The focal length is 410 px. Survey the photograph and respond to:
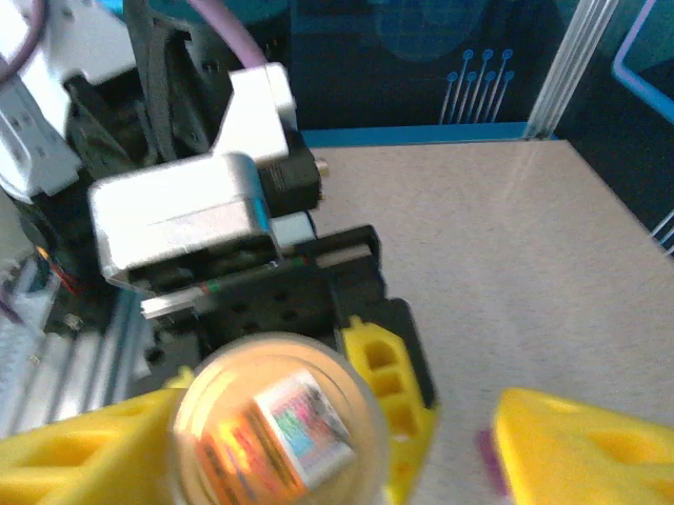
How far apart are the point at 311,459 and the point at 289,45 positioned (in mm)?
160

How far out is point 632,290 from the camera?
21.45 inches

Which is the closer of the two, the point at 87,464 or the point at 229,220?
the point at 87,464

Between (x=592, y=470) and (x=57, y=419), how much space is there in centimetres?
47.4

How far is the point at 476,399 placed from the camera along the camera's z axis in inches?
17.12

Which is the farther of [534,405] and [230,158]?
[230,158]

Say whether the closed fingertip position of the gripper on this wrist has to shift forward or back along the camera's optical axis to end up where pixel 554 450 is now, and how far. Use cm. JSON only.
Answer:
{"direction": "back", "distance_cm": 2.1}

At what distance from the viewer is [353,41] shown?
66.4 cm

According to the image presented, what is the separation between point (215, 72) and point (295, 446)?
141 millimetres

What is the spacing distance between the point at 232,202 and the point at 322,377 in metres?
0.048

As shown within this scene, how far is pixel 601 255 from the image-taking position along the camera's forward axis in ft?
1.924

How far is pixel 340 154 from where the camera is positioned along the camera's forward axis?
0.714m

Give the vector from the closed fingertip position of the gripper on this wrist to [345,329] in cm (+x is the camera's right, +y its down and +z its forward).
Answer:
(0.1, -0.8, 5.6)

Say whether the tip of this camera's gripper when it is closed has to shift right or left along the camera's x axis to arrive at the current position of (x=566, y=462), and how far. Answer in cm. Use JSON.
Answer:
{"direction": "right", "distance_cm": 3.7}

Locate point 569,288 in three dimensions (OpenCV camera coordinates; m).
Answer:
(0.305, 0.042, 0.542)

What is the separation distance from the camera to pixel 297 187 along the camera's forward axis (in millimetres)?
112

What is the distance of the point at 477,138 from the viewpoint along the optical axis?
79.3 centimetres

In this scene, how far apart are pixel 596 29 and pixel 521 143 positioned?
208mm

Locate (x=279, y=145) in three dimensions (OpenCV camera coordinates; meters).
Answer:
(-0.016, -0.031, 0.114)

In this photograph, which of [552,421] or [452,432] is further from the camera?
[452,432]

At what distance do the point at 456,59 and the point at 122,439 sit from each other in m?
0.787

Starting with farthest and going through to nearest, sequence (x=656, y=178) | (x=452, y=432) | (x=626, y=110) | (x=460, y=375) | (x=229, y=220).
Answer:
(x=626, y=110), (x=656, y=178), (x=460, y=375), (x=452, y=432), (x=229, y=220)

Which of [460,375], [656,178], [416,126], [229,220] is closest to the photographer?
[229,220]

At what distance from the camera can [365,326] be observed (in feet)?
0.486

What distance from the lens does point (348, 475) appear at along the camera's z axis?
0.075 metres

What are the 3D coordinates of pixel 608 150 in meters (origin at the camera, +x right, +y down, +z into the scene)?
(0.456, -0.179, 0.690)

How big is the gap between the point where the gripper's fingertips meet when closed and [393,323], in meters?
0.060
